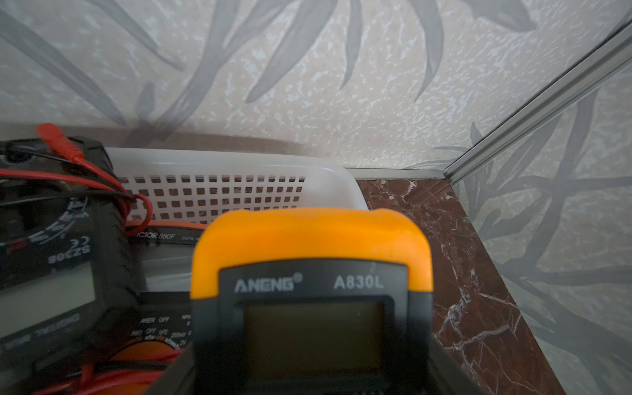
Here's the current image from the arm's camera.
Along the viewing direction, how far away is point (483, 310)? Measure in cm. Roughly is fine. 35 cm
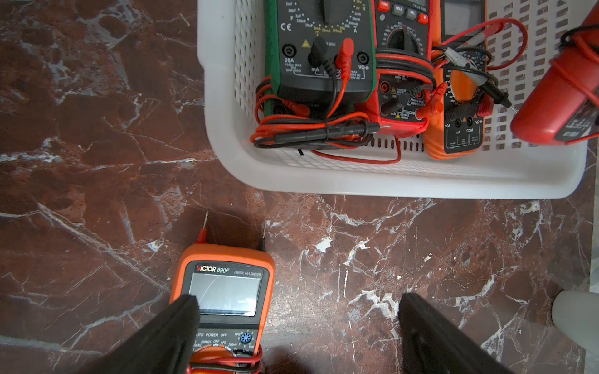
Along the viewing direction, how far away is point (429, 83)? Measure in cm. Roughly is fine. 20 cm
